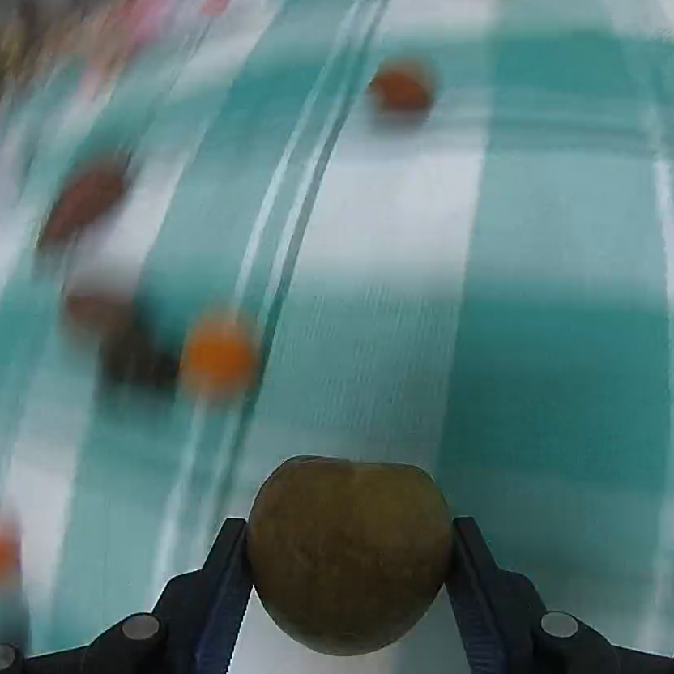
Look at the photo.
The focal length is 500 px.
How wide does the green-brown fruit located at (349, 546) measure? 43 mm
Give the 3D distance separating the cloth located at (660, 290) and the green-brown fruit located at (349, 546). 136 mm
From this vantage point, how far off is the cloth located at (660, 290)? 144 mm
